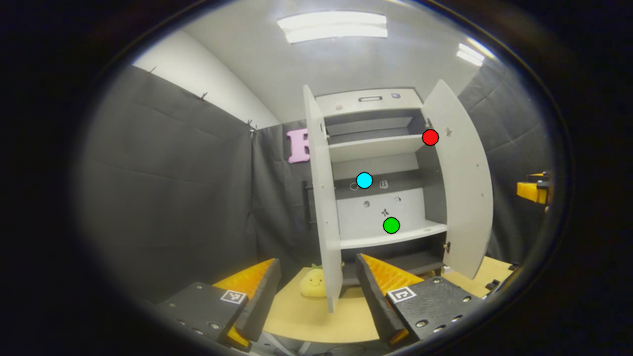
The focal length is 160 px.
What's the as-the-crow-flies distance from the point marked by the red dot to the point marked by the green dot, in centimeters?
47.9 centimetres

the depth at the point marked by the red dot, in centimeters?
52.1 centimetres

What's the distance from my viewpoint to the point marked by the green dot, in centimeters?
63.7 centimetres

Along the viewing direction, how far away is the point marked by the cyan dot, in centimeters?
72.9 centimetres

